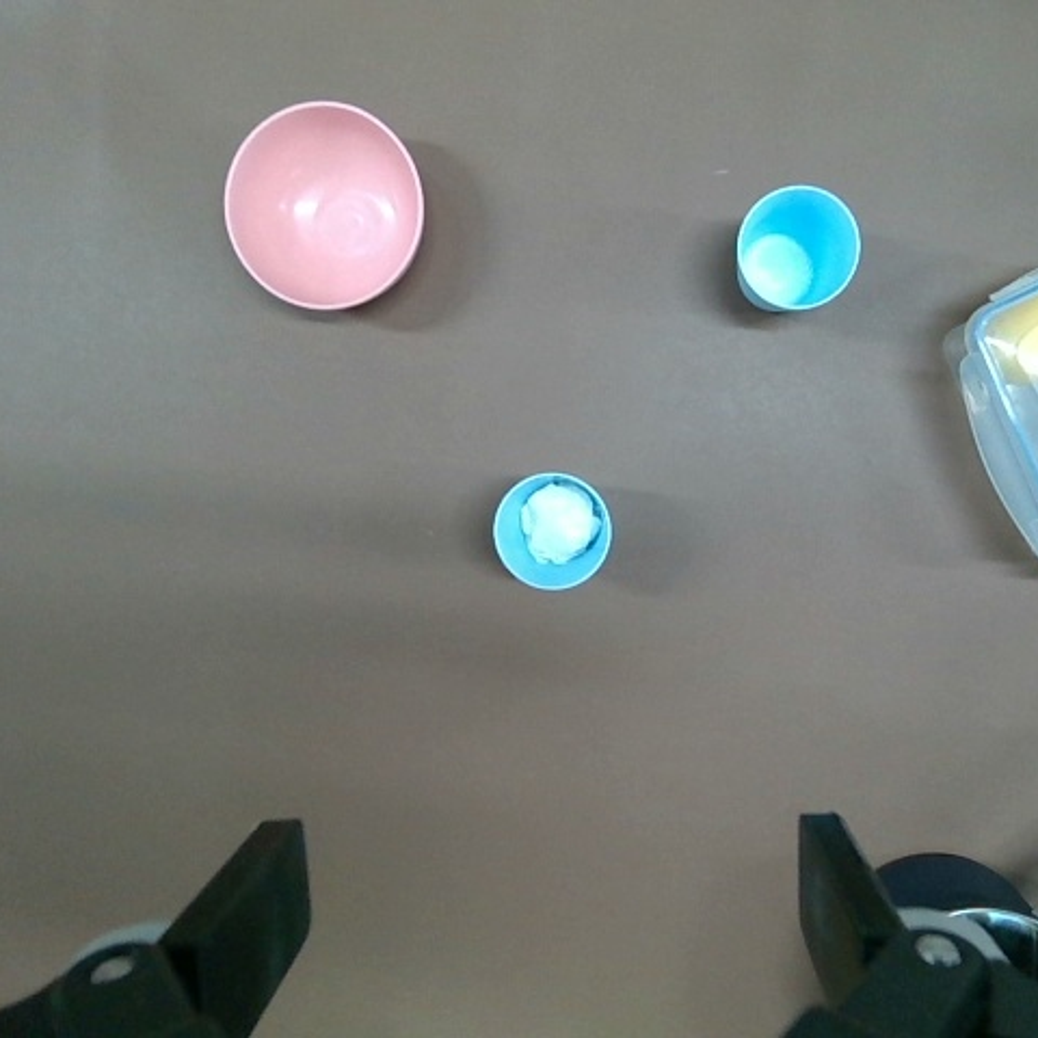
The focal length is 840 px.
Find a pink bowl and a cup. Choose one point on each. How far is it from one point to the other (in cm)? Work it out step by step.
Pink bowl: at (325, 189), depth ≈ 59.1 cm
Cup: at (801, 236), depth ≈ 58.0 cm
Offset in the image plane ≈ 33.7 cm
Depth offset = 59.1 - 58.0 = 1.1 cm
Total distance = √(offset in the image plane² + depth offset²) = √(33.7² + 1.1²) = 33.7 cm
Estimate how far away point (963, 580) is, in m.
0.621
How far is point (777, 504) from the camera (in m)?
0.620
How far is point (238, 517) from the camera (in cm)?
63.5
